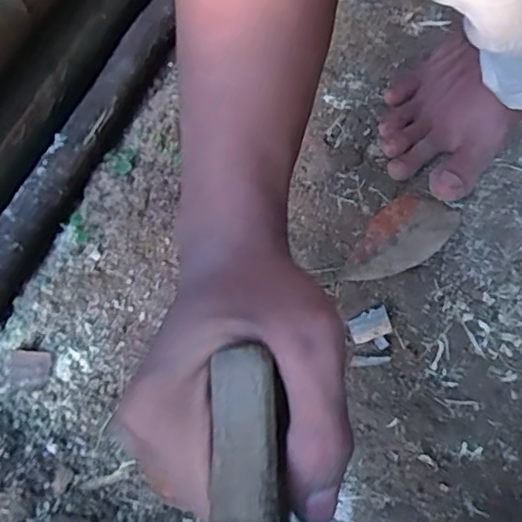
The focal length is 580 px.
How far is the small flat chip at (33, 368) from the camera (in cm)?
40.2
